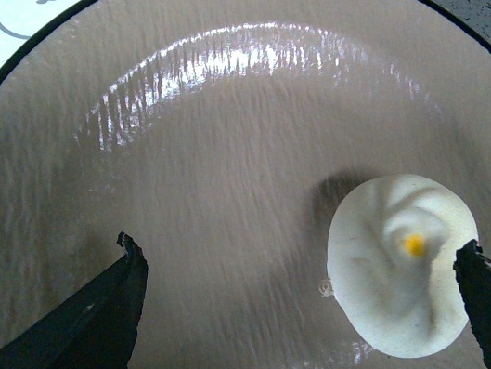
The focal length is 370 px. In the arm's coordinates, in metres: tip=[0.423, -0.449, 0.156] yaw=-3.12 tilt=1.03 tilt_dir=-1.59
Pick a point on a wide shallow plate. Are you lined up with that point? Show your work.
Wide shallow plate: pixel (202, 112)
Where the gripper would land if lowered straight down: (280, 292)
Gap right in the image ≈ -0.033 m
Gap up in the image ≈ 0.067 m
Image right, in the arm's axes = (cos(yaw), sin(yaw)) = (cos(-3.12), sin(-3.12)) = (-1.000, -0.022)
Image up, in the arm's axes = (-sin(yaw), cos(yaw)) = (0.022, -1.000)
Move = gap right · image right + gap up · image up = -0.033 · (-1.000, -0.022) + 0.067 · (0.022, -1.000) = (0.034, -0.066) m
Target = tip + move = (0.423, -0.449) + (0.034, -0.066) = (0.457, -0.515) m
Distance to move = √(0.034² + (-0.066)²) = 0.074 m
Lined up (within 0.02 m)? 0.074 ≥ 0.02, so no
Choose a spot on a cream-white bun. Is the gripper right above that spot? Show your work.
Cream-white bun: pixel (398, 230)
Where the gripper would land if lowered straight down: (280, 292)
Gap right in the image ≈ 0.034 m
Gap up in the image ≈ 0.013 m
Image right, in the arm's axes = (cos(yaw), sin(yaw)) = (cos(-3.12), sin(-3.12)) = (-1.000, -0.022)
Image up, in the arm's axes = (-sin(yaw), cos(yaw)) = (0.022, -1.000)
Move = gap right · image right + gap up · image up = 0.034 · (-1.000, -0.022) + 0.013 · (0.022, -1.000) = (-0.034, -0.014) m
Target = tip + move = (0.423, -0.449) + (-0.034, -0.014) = (0.389, -0.463) m
Distance to move = √((-0.034)² + (-0.014)²) = 0.037 m
Lined up (within 0.02 m)? 0.037 ≥ 0.02, so no
